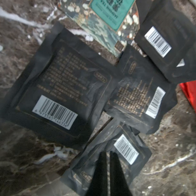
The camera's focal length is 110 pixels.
**How much lateral travel brings the tool tip in line with the black sachet at (126, 149)?**
Right: 1.9 centimetres

**What forward distance along the approach axis separates the fingertips from the black sachet at (126, 149)?**
Around 3.0 centimetres

